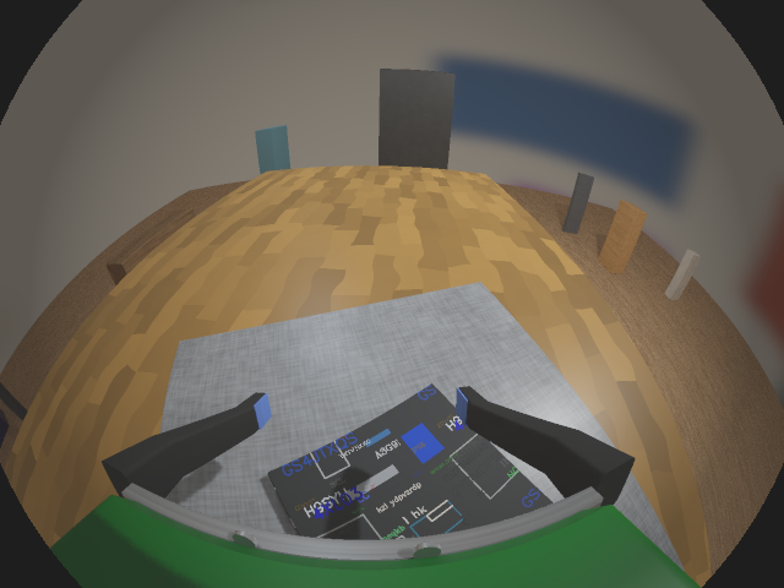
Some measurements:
The forward distance from the fingertips along the gripper's axis to the book at (404,478) is 2 cm.
The lateral shift required before the jaws line up with the point at (524,254) is 25 cm right.
The fingertips lie closer to one of the point at (284,276) and the point at (370,325): the point at (370,325).
The gripper is lined up with the book at (404,478) once it moves 2 cm right and 6 cm down.
Only counting the approach direction, the point at (524,254) is forward of the fingertip plane by 27 cm.
